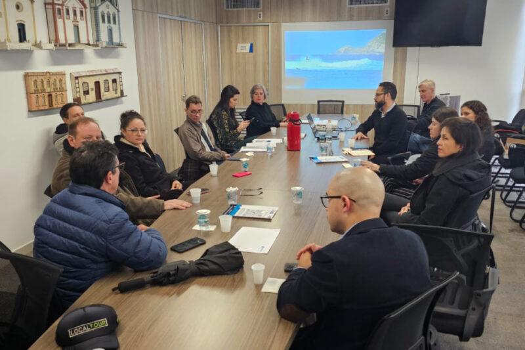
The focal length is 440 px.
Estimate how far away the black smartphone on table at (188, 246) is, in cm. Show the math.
Endpoints: (172, 251), (203, 238)
Actual size ~ 17.6 cm
Size in the image = sqrt((203 - 172)**2 + (251 - 238)**2) = 34 px
Distance = focal length * actual size / size in the image = 440 * 17.6 / 34 = 227.8 cm
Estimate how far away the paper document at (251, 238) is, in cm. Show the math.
Endpoints: (229, 238), (274, 241)
Actual size ~ 24.4 cm
Size in the image = sqrt((274 - 229)**2 + (241 - 238)**2) = 45 px
Distance = focal length * actual size / size in the image = 440 * 24.4 / 45 = 238.6 cm
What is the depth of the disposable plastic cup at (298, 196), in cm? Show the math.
Endpoints: (297, 186), (297, 204)
Actual size ~ 12.1 cm
Size in the image = 204 - 186 = 18 px
Distance = focal length * actual size / size in the image = 440 * 12.1 / 18 = 295.8 cm
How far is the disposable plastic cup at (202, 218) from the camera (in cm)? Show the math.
Endpoints: (203, 209), (203, 227)
Actual size ~ 10.7 cm
Size in the image = 227 - 209 = 18 px
Distance = focal length * actual size / size in the image = 440 * 10.7 / 18 = 261.6 cm
